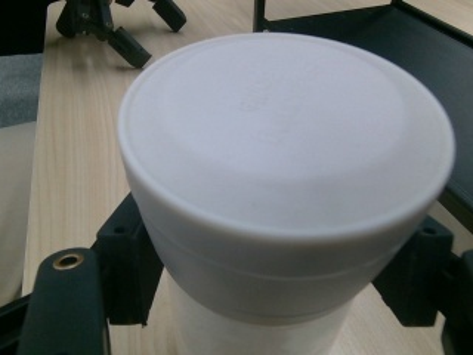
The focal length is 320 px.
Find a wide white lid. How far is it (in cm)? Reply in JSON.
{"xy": [286, 136], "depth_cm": 5.9}
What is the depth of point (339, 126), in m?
0.06
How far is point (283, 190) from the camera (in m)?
0.05
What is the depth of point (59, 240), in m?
0.18
